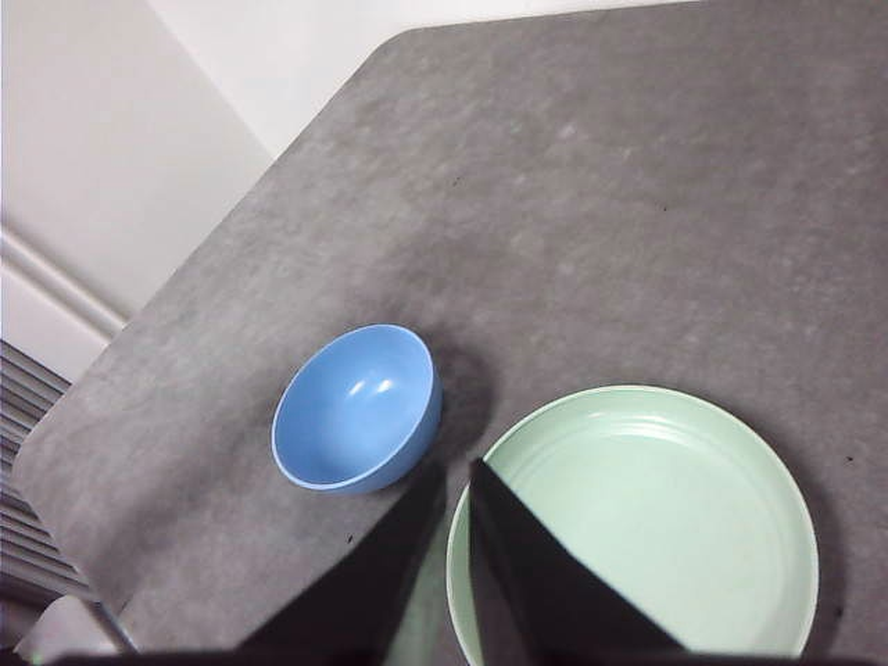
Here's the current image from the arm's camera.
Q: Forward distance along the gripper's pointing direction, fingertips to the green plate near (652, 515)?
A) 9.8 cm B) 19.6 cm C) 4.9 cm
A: B
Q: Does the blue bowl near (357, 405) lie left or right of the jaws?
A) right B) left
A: B
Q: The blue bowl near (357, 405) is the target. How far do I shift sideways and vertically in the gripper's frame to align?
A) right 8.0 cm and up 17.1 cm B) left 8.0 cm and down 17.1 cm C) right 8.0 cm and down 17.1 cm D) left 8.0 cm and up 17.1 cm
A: B
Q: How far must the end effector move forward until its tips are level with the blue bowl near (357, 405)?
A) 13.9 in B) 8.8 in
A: A
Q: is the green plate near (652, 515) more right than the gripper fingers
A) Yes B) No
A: A
